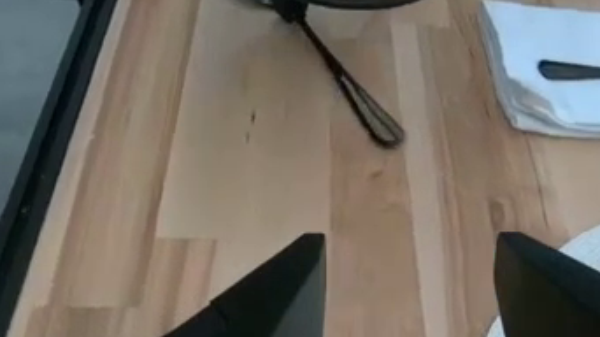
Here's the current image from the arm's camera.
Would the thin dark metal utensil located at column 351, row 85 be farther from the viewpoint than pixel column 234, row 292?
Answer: Yes
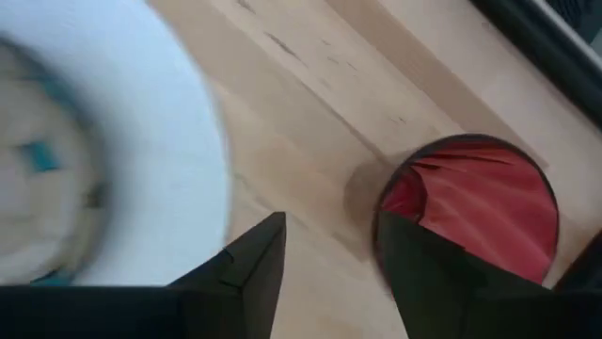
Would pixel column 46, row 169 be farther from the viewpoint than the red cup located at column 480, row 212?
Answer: No
